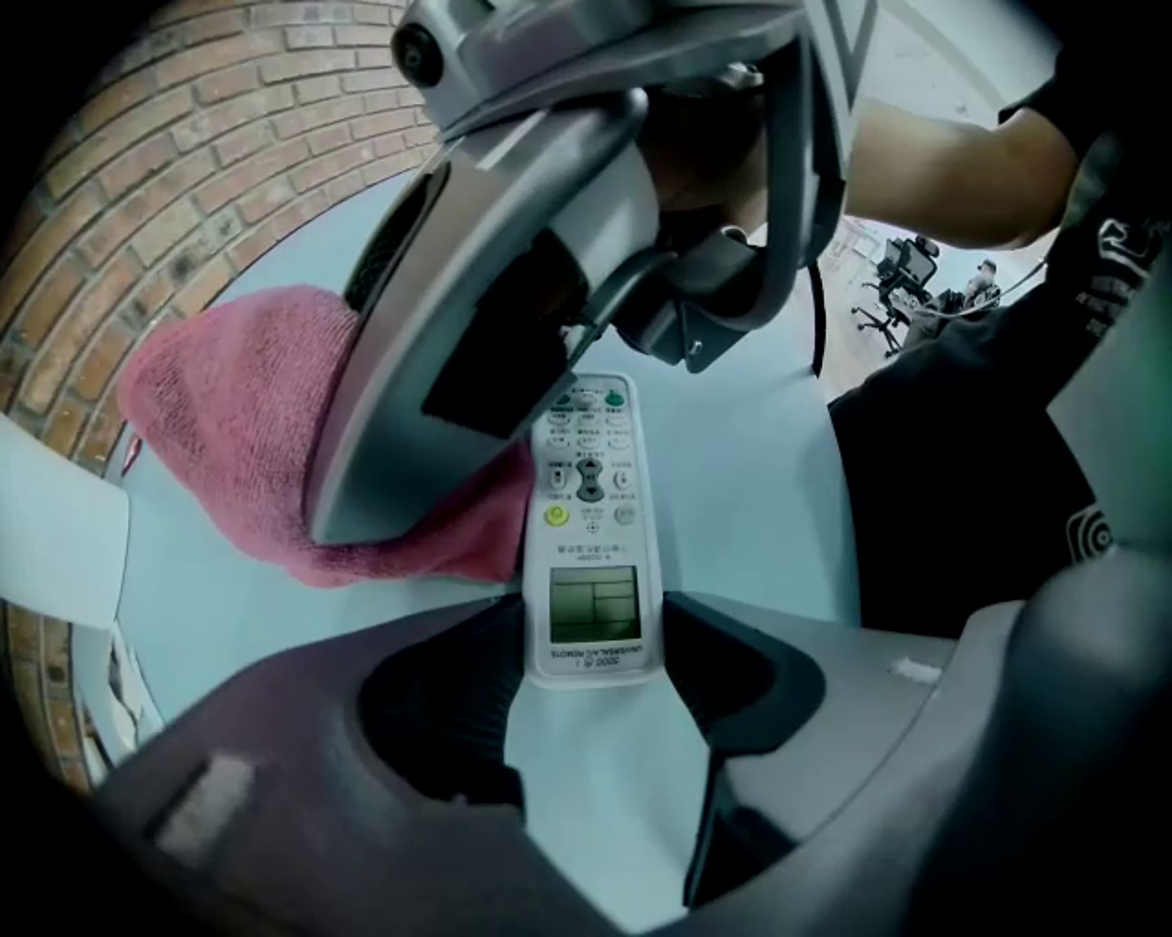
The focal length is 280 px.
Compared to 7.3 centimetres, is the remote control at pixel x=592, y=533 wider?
No.

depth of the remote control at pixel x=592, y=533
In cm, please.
7.7 centimetres.

